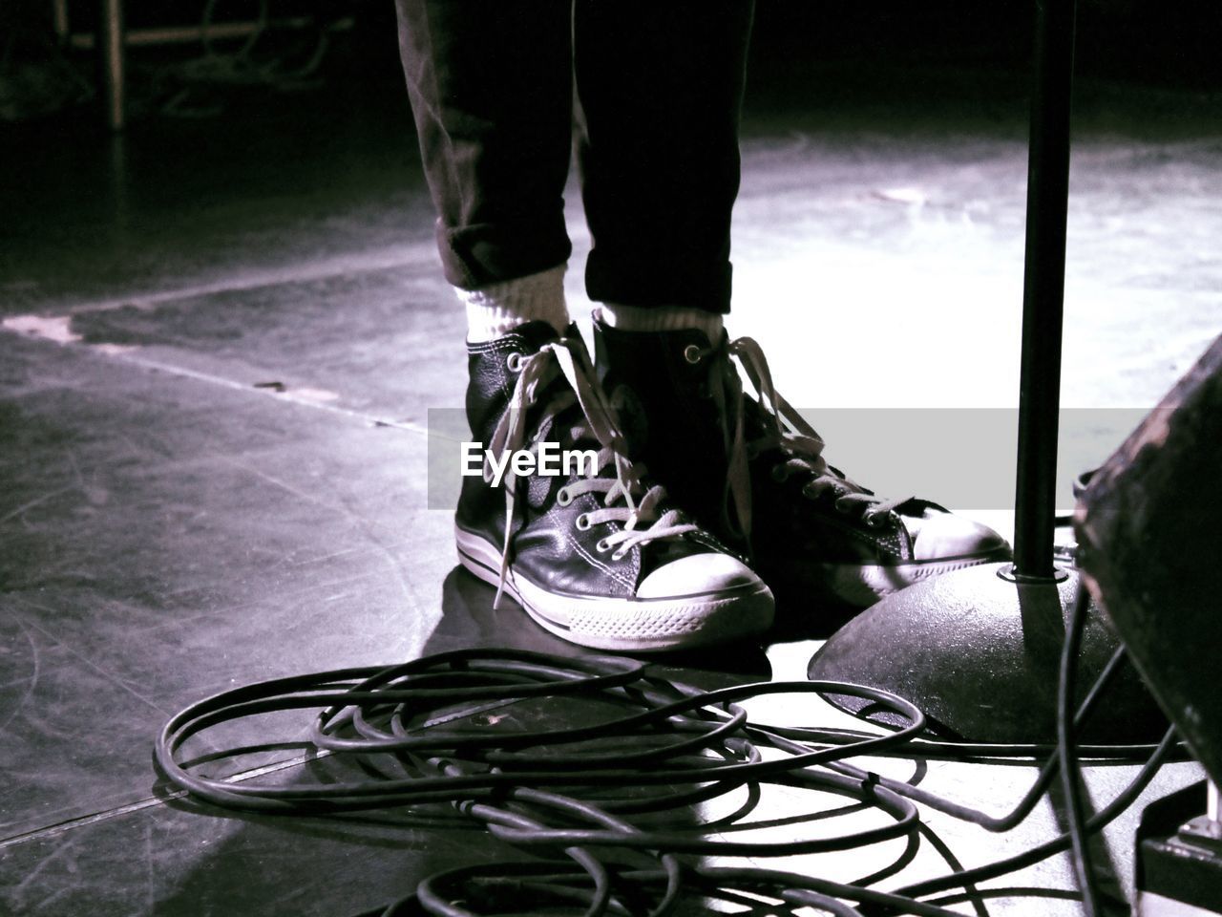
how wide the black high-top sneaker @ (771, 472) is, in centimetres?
10.2 cm
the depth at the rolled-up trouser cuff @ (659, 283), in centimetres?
175.3 cm
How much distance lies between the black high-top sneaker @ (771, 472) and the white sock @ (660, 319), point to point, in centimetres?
13.8 cm
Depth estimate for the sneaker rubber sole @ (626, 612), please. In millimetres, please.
1663 mm
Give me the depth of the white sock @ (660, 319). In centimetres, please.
176.2 cm
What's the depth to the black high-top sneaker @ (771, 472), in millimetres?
1784 mm
